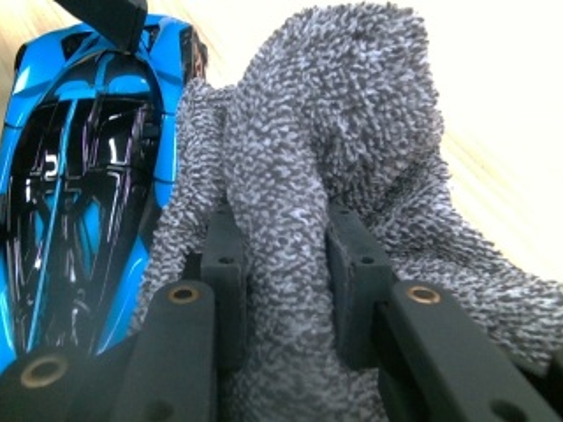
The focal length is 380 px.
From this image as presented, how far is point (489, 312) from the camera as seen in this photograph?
0.077 metres

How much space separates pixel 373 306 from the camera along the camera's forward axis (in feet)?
0.222

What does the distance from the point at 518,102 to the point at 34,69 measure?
17.5 centimetres

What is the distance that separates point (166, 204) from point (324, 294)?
50 millimetres

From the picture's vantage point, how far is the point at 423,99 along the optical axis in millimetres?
86

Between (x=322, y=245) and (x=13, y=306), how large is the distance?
0.079m

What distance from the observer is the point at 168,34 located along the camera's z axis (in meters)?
0.137

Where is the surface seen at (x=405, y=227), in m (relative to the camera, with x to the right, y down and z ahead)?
(0.028, 0.004, 0.091)

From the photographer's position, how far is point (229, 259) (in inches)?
2.65

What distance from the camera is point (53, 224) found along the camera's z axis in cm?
9.6

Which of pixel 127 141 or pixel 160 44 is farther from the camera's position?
pixel 160 44

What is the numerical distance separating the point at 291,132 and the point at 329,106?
0.033 feet

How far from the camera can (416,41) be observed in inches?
3.22

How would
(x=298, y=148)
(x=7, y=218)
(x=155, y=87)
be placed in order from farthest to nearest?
(x=155, y=87), (x=7, y=218), (x=298, y=148)

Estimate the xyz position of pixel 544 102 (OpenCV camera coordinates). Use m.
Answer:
(0.095, -0.039, 0.147)

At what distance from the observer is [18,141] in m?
0.111

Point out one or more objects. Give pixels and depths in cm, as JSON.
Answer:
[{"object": "grey terry cloth", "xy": [340, 132], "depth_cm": 8.1}, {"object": "blue toy car", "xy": [80, 167], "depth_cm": 10.2}]

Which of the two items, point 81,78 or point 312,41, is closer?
point 312,41
